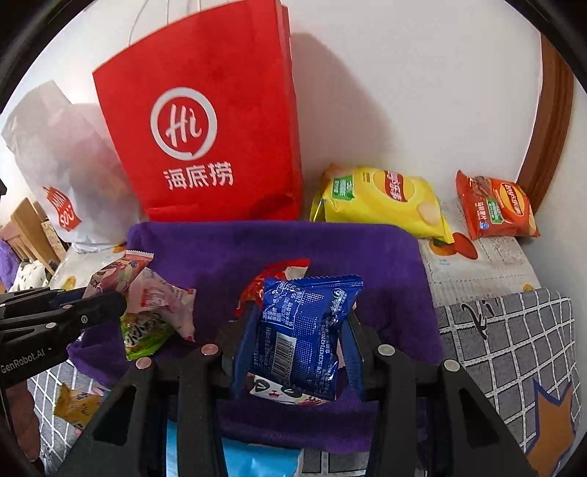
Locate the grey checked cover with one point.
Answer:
[514, 330]

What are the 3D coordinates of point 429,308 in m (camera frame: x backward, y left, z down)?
(-0.165, -0.112, 0.050)

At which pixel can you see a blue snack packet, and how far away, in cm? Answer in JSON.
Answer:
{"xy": [304, 330], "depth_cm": 9.6}

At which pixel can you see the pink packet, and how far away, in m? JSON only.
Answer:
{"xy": [120, 268], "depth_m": 0.127}

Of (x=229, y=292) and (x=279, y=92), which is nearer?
(x=279, y=92)

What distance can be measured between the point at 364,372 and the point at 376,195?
0.23m

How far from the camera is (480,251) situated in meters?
0.25

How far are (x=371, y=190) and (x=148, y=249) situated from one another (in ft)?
0.98

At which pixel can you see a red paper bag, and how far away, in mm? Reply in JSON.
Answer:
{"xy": [205, 128], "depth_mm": 189}

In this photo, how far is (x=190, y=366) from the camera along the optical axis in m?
0.06

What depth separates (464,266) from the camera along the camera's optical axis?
0.23 meters

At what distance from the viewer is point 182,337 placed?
0.604ft

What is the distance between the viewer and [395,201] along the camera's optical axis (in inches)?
10.20

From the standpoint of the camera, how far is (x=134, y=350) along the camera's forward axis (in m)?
0.16

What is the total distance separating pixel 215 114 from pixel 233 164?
58 millimetres

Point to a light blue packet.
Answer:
[256,458]

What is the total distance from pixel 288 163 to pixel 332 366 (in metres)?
0.19

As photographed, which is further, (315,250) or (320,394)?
(315,250)

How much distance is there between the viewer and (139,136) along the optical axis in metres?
0.19

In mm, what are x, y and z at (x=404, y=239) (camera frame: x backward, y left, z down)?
(-222, -112, -11)

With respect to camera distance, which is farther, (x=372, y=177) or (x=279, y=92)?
(x=372, y=177)

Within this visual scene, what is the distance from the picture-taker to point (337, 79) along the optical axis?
9.20 inches

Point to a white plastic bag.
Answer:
(55, 165)
